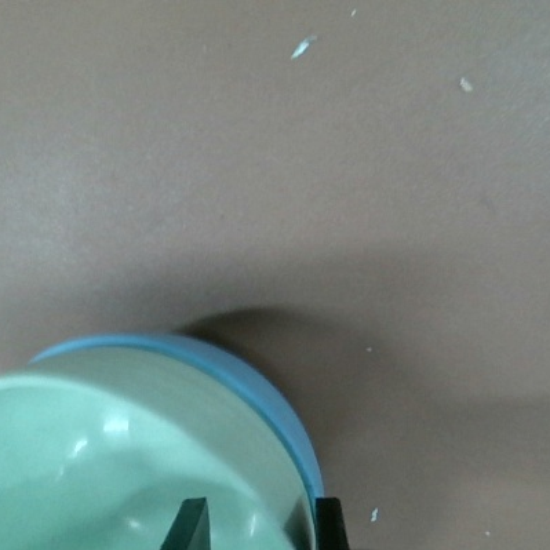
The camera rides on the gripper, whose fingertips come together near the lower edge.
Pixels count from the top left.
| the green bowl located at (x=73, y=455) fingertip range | 84 mm |
